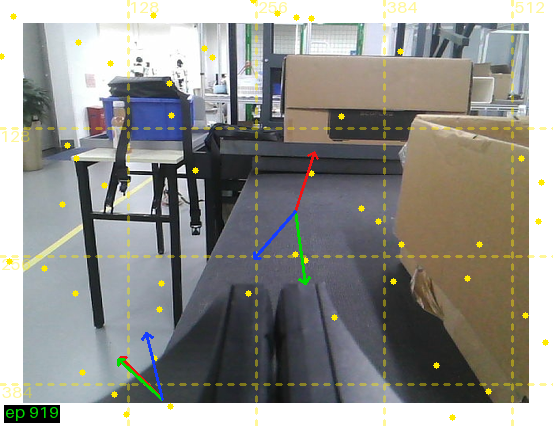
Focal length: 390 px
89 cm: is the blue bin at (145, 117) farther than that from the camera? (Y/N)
Y

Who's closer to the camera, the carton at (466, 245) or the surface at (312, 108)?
the carton at (466, 245)

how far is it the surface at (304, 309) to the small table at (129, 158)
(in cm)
150.1 cm

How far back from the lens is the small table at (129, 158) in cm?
148.4 cm

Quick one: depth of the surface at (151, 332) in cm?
170.5 cm

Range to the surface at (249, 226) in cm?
69.5 cm

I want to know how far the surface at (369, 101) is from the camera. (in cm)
102.5 cm

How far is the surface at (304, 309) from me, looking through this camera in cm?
9.0 cm

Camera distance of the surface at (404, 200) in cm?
49.8 cm

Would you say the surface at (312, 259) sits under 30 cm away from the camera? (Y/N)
N

